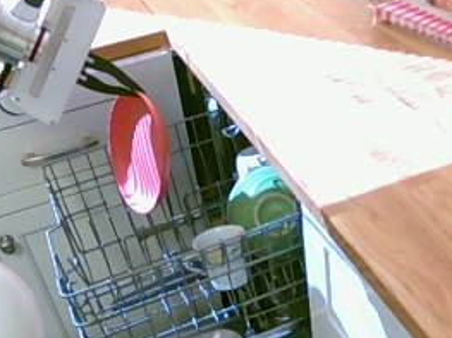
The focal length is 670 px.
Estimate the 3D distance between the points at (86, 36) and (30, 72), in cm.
9.6
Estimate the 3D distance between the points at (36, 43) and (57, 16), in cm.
5.3
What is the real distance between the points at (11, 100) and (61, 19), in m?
0.136
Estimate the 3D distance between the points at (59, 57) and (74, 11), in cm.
7.0
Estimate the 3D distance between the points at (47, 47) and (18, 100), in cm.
8.7
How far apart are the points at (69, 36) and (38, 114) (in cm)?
12.0
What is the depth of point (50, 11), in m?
0.942
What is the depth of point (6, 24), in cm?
91.0
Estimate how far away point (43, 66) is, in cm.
96.5
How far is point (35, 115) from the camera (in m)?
0.971
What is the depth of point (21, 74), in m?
0.953
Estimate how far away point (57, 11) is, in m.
0.955
